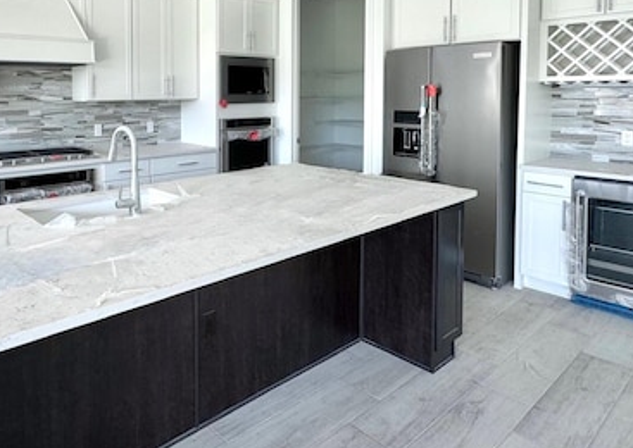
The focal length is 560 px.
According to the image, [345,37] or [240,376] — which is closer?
[240,376]

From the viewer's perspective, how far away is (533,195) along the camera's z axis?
3.71 m

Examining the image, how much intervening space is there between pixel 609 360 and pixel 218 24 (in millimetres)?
3383

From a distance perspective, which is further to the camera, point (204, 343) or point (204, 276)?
point (204, 343)

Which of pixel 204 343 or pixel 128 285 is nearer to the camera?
pixel 128 285

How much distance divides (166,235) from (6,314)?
656mm

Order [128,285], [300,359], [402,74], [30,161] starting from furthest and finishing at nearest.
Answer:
[402,74] → [30,161] → [300,359] → [128,285]

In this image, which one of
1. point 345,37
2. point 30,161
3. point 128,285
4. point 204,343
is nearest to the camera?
point 128,285

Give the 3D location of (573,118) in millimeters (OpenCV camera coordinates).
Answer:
(1727, -735, 3990)

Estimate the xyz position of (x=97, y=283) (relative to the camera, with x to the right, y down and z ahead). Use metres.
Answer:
(-0.51, 0.14, 1.29)

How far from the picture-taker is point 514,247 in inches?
153

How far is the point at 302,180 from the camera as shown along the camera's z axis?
8.95ft

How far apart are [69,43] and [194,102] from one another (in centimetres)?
127

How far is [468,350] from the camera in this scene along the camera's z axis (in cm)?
296

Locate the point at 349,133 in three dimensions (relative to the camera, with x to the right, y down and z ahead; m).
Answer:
(0.28, -0.83, 5.12)

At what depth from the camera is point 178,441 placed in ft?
6.91

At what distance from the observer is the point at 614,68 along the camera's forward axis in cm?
346

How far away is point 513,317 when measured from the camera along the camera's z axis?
3.40 m

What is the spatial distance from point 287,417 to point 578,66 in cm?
276

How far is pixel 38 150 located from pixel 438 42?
2.88m

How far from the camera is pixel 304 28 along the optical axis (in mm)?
4845

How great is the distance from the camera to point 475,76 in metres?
3.66

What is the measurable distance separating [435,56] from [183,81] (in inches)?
77.6
